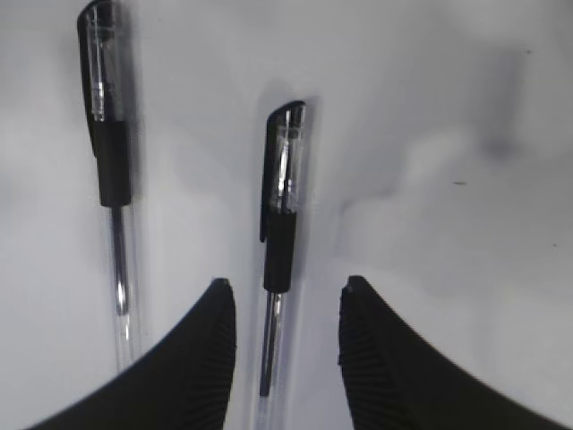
1. Give me the depth of the spot at (384, 38). Answer in millimeters.
The z-distance from the camera to the spot at (384, 38) is 146 mm.
2. Give me the depth of the spot at (437, 358). Answer in millimeters.
The z-distance from the camera to the spot at (437, 358) is 79 mm.
3. Give me the depth of the spot at (103, 212). Answer in millimeters.
The z-distance from the camera to the spot at (103, 212) is 165 mm.
4. Give me the depth of the spot at (405, 395). Answer in millimeters.
The z-distance from the camera to the spot at (405, 395) is 67 mm.
5. Give me the depth of the spot at (404, 295). Answer in millimeters.
The z-distance from the camera to the spot at (404, 295) is 166 mm.
6. Give me the depth of the spot at (362, 283). Answer in millimeters.
The z-distance from the camera to the spot at (362, 283) is 111 mm.
